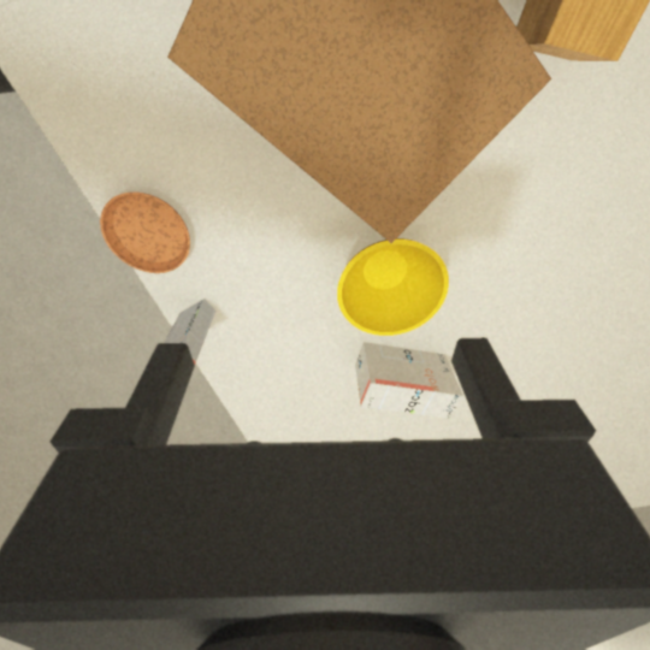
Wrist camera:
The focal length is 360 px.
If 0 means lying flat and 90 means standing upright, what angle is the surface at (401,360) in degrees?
90°.

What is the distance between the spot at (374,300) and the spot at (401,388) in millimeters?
85 millimeters.

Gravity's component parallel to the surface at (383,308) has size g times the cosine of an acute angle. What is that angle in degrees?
34°.

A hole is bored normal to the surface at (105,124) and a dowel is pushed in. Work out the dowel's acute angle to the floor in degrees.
90°.

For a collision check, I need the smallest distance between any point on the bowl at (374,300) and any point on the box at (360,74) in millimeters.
5 millimeters.

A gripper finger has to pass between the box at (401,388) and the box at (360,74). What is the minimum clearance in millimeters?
136 millimeters.

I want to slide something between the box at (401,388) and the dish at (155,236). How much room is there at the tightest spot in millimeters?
187 millimeters.

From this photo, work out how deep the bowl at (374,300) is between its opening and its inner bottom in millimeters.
36 millimeters.

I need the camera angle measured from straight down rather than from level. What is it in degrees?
37°.

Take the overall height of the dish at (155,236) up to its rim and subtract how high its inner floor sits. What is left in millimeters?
9 millimeters.

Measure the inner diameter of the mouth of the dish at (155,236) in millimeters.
65 millimeters.

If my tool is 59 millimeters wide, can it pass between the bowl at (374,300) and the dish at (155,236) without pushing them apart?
Yes.

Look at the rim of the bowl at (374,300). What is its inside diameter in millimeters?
82 millimeters.

